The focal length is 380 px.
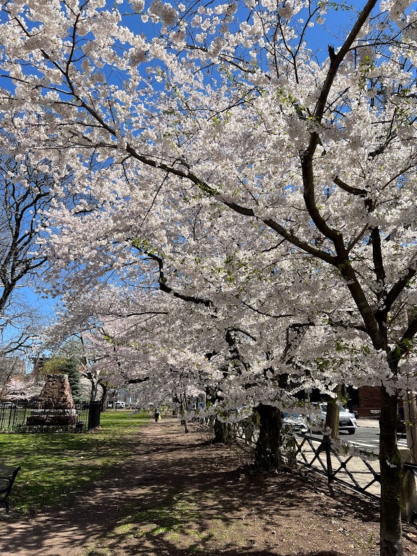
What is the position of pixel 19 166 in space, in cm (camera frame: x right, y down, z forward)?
(-655, -385, 1312)

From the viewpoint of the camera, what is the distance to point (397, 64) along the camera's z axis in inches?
185

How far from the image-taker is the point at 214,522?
5.83m

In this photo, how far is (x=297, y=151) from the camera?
395 centimetres

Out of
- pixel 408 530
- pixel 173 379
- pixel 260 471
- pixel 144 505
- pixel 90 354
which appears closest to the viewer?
pixel 408 530

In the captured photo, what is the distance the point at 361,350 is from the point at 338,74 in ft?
10.2

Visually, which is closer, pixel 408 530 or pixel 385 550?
pixel 385 550

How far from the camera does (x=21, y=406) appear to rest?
91.5 feet

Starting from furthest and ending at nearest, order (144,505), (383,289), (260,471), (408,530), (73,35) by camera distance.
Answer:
(260,471), (144,505), (408,530), (383,289), (73,35)

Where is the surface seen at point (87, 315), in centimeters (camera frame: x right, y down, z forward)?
(-376, 117, 1177)

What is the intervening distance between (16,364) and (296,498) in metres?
25.0

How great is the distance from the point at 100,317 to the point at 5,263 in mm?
5340

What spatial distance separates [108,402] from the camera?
73.9 meters

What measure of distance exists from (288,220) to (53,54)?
3.82 metres

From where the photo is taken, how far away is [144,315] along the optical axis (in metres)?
13.2

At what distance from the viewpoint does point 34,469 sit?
9.88 meters

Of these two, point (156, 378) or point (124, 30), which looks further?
point (156, 378)

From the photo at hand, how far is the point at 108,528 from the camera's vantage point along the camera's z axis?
5.54m

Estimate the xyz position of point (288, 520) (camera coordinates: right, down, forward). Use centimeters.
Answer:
(125, 380, 594)

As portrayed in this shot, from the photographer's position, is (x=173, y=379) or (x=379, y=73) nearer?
(x=379, y=73)

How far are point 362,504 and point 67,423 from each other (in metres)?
18.8

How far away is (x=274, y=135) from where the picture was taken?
463 cm

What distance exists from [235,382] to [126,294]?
8238 millimetres
